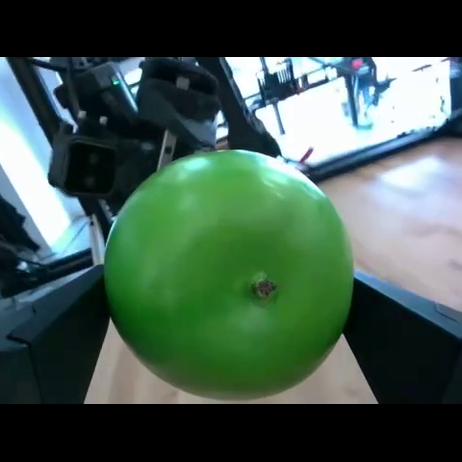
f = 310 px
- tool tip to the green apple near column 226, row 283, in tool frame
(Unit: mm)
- Left 4 mm, up 18 mm, back 30 mm.
